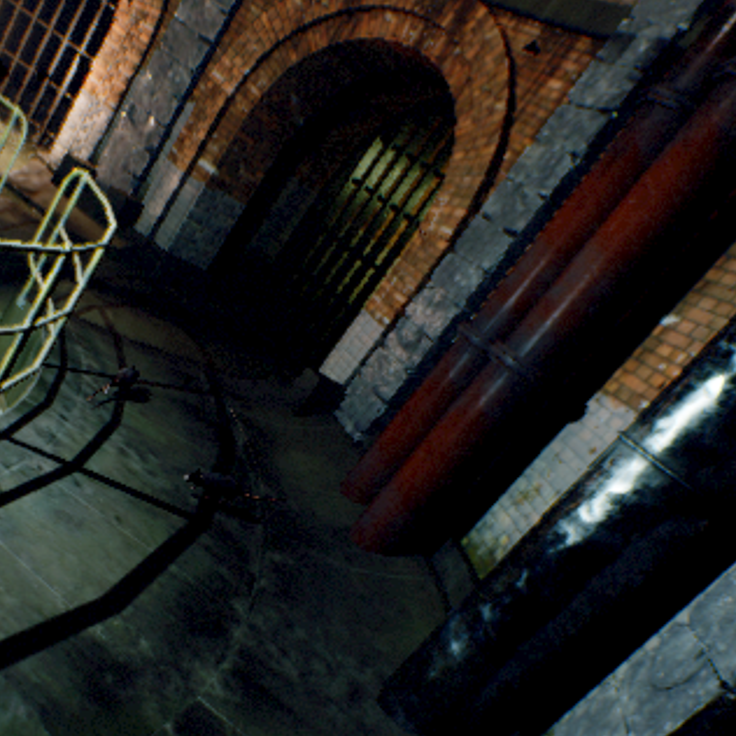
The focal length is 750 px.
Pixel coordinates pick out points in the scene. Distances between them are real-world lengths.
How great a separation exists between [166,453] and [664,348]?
3577mm

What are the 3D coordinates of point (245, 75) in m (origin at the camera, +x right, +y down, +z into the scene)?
(-1.69, -3.66, 10.28)

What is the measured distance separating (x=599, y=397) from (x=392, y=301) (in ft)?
10.2

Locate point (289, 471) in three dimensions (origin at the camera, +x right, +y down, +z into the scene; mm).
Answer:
(-736, 969, 6737)

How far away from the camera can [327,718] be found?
3.63 m

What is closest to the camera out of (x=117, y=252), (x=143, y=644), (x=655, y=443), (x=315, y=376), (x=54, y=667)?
(x=54, y=667)

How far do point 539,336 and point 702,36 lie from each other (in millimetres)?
2417

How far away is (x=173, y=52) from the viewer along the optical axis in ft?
34.2

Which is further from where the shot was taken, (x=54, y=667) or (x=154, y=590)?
(x=154, y=590)

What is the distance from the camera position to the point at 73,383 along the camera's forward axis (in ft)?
18.4

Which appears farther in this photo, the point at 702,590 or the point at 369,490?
the point at 369,490

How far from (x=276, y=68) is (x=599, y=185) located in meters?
5.49

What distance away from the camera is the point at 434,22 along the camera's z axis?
9323mm

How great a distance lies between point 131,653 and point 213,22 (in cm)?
910

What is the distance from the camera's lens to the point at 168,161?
34.5ft

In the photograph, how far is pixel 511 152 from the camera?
27.4 ft

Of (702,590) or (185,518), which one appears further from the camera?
(185,518)

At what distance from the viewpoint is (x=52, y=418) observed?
4876 millimetres

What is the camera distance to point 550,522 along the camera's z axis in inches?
150

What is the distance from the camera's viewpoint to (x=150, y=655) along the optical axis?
338cm

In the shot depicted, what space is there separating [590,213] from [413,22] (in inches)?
175

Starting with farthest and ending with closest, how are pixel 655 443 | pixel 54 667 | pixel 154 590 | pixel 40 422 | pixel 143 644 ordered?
1. pixel 40 422
2. pixel 154 590
3. pixel 655 443
4. pixel 143 644
5. pixel 54 667

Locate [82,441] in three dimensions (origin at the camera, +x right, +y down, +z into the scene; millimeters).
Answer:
(-1975, 504, 4874)
